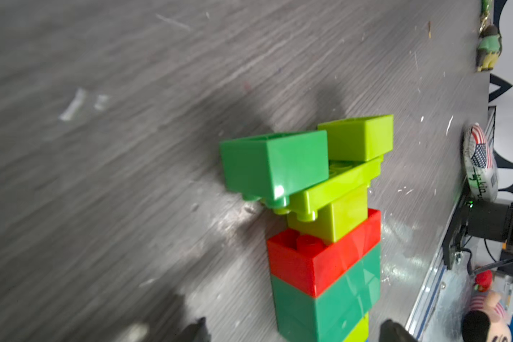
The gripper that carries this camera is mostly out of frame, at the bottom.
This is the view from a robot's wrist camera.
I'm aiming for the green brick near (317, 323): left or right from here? Right
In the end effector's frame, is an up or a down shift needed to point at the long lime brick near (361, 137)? Up
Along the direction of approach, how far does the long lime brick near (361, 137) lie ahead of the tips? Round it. Roughly 5 centimetres
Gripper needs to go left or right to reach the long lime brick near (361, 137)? Right
